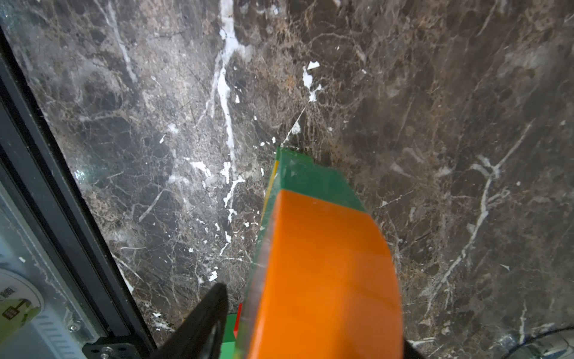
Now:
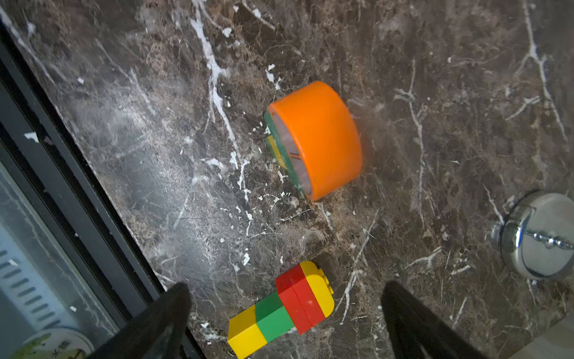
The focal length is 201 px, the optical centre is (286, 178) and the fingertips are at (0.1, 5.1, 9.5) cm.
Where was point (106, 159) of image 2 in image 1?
[66, 118]
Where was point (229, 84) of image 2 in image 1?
[245, 71]
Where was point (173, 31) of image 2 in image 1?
out of view
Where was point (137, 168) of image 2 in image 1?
[103, 141]
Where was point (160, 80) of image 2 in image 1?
[149, 33]
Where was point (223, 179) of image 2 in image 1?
[207, 189]
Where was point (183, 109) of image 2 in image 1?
[173, 85]
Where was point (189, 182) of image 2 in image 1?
[165, 179]
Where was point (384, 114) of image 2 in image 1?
[445, 183]
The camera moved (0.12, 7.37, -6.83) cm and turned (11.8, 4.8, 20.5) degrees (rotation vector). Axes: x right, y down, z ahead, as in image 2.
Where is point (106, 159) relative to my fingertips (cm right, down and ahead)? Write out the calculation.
Same point in image 1: (66, 118)
Lens distortion: small
Without the rotation = (66, 118) rotated by (-11.8, -4.8, -20.5) degrees = (25, 248)
Shift in y = 248 - 159 = 89 px
Pixels from centre = 248 - 178 = 70 px
Depth = (focal length * move down - pixels from centre * move ahead) / shift = (201 * 7.37 - 70 * (-6.83)) / 89 = (1481.37 - (-478.1)) / 89 = 1959.47 / 89 = 22.0 cm
Right of the camera ≈ -19.7 cm
Down from the camera ≈ -1.9 cm
Offset = (right, down, depth) - fingertips = (-19.7, -1.9, 22.0) - (0.1, 5.1, 9.5) = (-19.8, -7.0, 12.5) cm
Between the fingers? no
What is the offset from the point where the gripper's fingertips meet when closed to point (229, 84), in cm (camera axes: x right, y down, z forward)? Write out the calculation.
Same point in image 1: (245, 71)
Lens distortion: small
Without the rotation = (245, 71) rotated by (-11.8, -4.8, -20.5) degrees = (205, 139)
Shift in y = 139 - 84 = 55 px
Pixels from centre = 139 - 178 = -39 px
Depth = (focal length * move down - pixels from centre * move ahead) / shift = (201 * 7.37 - (-39) * (-6.83)) / 55 = (1481.37 - 266.37) / 55 = 1215 / 55 = 22.1 cm
Right of the camera ≈ -6.2 cm
Down from the camera ≈ -9.6 cm
Offset = (right, down, depth) - fingertips = (-6.2, -9.6, 22.1) - (0.1, 5.1, 9.5) = (-6.3, -14.7, 12.6) cm
Between the fingers? no
